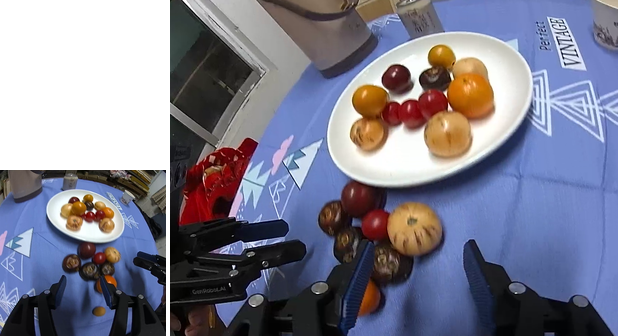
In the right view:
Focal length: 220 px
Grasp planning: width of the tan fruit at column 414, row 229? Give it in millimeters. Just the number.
43

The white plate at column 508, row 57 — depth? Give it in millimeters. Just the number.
215

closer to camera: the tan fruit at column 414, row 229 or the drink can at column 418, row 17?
tan fruit

